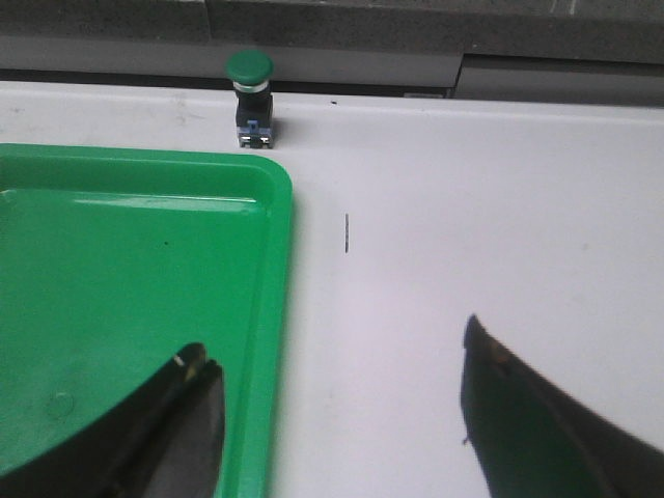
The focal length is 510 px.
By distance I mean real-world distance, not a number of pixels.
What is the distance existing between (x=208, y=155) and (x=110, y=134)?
0.11 meters

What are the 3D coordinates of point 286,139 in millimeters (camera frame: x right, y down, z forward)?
(-38, -87, 458)

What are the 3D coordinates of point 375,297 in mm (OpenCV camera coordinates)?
(33, 43, 366)

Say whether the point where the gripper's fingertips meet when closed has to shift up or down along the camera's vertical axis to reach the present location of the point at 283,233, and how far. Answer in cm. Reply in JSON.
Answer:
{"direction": "up", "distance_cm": 3.4}

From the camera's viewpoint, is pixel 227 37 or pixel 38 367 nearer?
pixel 38 367

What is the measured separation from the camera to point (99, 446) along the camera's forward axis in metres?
0.07

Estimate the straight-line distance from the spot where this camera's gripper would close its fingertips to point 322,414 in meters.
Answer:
0.21

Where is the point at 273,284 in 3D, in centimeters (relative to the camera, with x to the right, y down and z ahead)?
(-3.7, 3.1, 33.5)

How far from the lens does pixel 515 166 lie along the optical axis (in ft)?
1.47

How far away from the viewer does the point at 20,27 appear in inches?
17.26

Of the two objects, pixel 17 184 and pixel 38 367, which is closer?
pixel 38 367

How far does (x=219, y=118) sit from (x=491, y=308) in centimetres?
28.8

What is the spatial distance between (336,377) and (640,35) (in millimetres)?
376

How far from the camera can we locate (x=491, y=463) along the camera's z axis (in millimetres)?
98

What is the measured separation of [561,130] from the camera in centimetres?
47.5

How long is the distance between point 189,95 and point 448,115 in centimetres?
24.6

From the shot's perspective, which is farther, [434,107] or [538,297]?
[434,107]

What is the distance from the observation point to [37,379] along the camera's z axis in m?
0.32

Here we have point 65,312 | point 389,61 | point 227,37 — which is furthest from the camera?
point 389,61

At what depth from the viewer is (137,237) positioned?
38.6 cm

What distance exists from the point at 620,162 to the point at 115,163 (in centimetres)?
42.4

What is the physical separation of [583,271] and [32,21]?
487 millimetres

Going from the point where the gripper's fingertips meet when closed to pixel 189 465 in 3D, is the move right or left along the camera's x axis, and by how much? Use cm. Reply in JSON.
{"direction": "left", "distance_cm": 2.9}

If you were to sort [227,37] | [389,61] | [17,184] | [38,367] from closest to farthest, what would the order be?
[38,367]
[17,184]
[227,37]
[389,61]

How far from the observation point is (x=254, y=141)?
1.455ft

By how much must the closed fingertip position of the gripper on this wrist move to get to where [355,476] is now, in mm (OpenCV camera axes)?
(12, 106, 180)

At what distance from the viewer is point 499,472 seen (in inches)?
3.70
